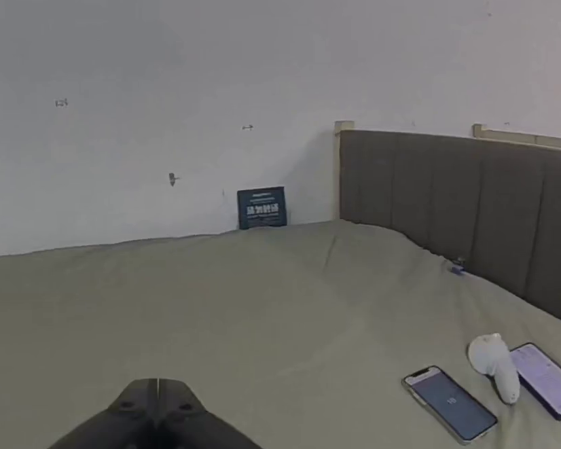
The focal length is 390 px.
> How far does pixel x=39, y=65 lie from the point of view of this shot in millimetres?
960
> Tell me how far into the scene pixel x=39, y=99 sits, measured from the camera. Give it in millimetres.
984
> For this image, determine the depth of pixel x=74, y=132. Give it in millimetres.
1057
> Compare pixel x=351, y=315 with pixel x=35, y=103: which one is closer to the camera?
pixel x=351, y=315
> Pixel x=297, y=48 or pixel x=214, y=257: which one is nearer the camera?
pixel x=214, y=257
